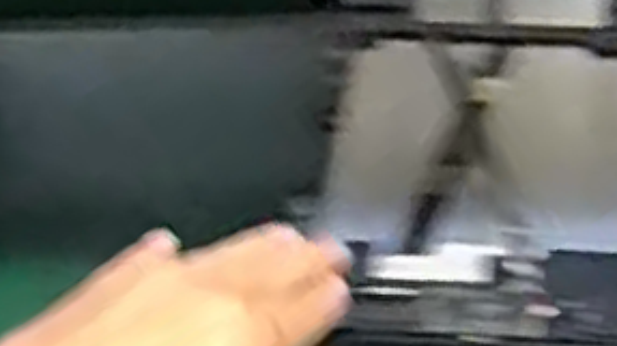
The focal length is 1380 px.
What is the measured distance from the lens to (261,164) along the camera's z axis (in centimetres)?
54.9

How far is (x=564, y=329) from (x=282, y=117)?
6.56 inches

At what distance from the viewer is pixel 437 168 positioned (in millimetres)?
528

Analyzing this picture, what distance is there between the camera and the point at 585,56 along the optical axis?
22.67 inches

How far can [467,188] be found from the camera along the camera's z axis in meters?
0.517

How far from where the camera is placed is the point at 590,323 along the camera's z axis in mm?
456

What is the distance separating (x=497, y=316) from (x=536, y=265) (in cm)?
3.1

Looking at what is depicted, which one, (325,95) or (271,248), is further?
(325,95)

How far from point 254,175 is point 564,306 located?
0.468ft

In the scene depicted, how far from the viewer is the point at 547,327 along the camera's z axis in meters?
0.458

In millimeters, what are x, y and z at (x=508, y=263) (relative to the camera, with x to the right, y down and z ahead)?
(70, 32, 481)

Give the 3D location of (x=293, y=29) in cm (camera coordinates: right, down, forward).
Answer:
(-0.7, -6.5, 62.7)

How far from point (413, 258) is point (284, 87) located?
0.417 feet

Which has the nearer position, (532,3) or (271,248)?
(271,248)

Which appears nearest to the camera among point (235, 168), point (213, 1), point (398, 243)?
point (398, 243)

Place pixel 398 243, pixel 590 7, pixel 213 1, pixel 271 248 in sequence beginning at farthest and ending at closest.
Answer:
pixel 213 1, pixel 590 7, pixel 398 243, pixel 271 248

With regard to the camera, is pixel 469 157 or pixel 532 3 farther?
pixel 532 3

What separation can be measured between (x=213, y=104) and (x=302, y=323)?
0.195 m

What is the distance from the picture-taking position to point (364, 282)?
0.484m

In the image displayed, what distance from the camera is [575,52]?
1.900 ft

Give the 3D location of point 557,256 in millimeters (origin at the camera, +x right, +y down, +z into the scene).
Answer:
(89, 30, 486)

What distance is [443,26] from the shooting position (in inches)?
24.03

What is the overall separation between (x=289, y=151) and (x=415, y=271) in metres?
0.090
